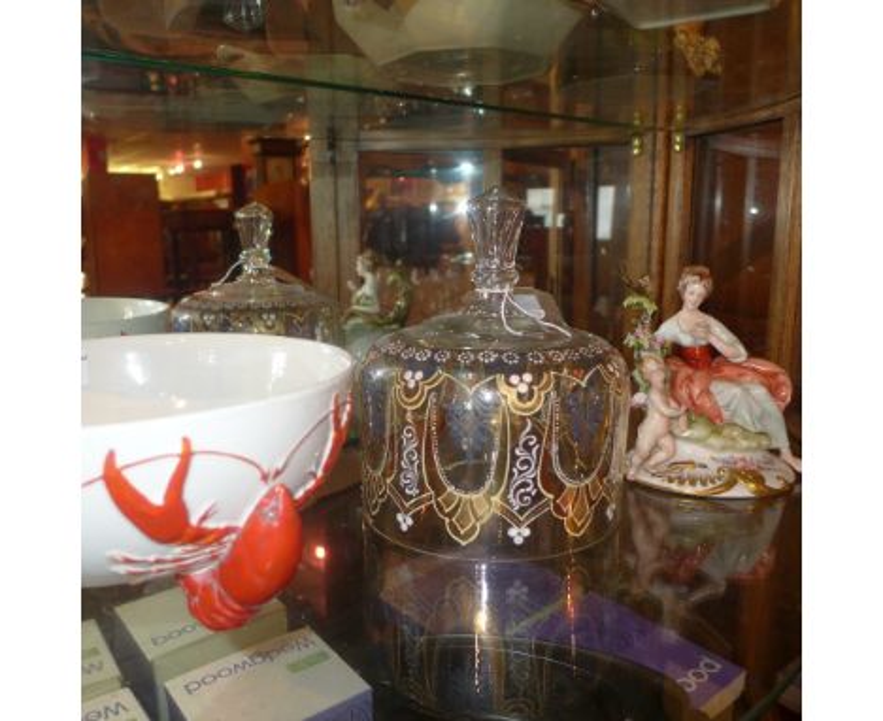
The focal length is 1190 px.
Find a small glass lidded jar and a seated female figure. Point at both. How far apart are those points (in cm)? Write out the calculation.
Small glass lidded jar: at (493, 418), depth ≈ 72.6 cm
Seated female figure: at (723, 368), depth ≈ 83.6 cm
Offset across the image ≈ 17.0 cm
Depth offset = 83.6 − 72.6 = 11.0 cm
Total distance = √(offset across the image² + depth offset²) = √(17.0² + 11.0²) = 20.2 cm
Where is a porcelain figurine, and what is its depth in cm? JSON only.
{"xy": [706, 402], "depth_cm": 82.2}
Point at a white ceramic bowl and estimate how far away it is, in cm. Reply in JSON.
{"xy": [221, 427], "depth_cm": 50.3}
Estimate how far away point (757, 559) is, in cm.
73.3
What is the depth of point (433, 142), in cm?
105.9
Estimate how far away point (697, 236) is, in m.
1.05
